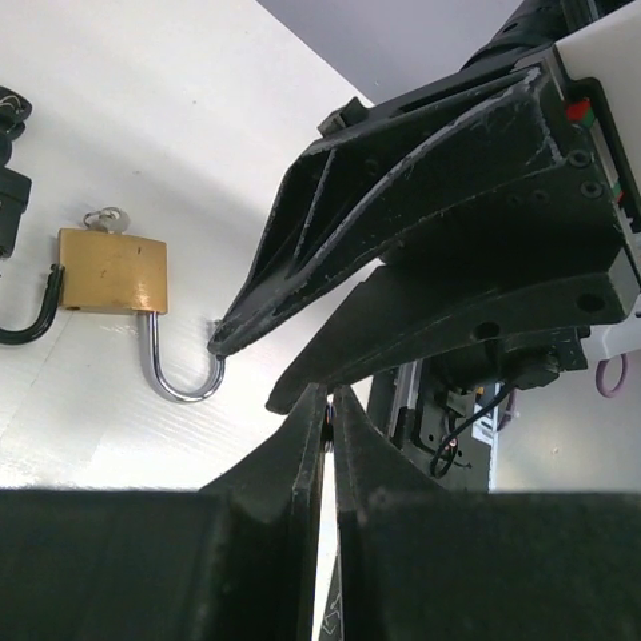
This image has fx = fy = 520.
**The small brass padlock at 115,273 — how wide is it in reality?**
6.5 cm

